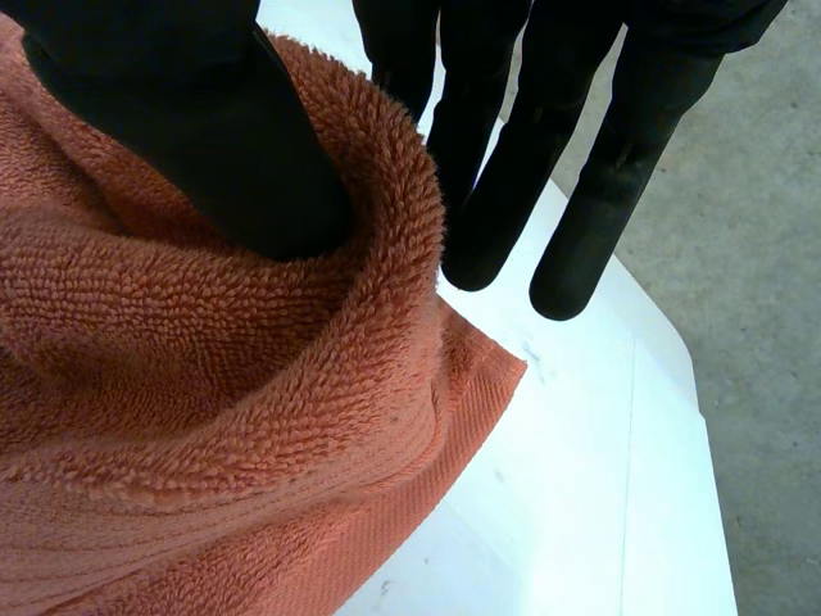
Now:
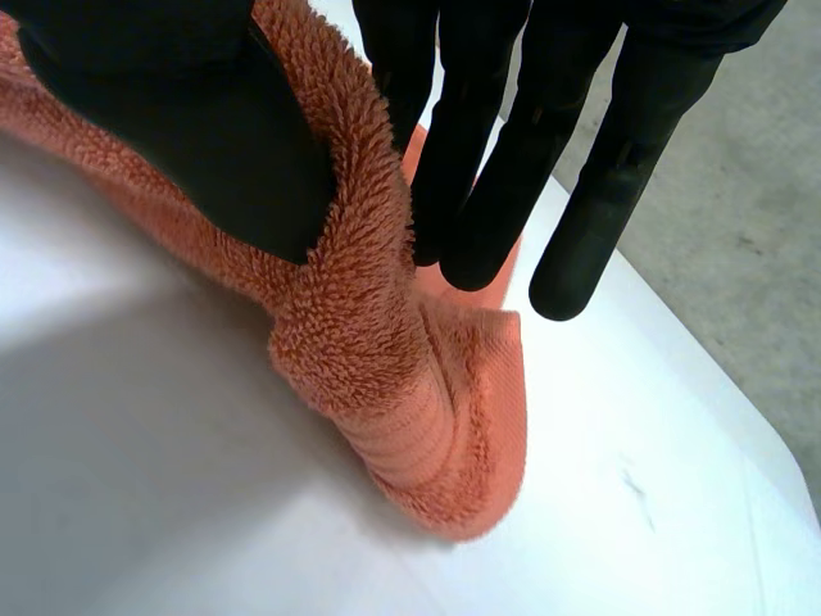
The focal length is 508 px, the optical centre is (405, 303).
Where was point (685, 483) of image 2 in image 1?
[578, 355]
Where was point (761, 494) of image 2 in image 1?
[648, 371]
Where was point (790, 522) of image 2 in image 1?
[670, 392]
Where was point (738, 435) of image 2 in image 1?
[636, 327]
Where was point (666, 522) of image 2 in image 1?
[556, 380]
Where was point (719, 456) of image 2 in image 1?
[614, 340]
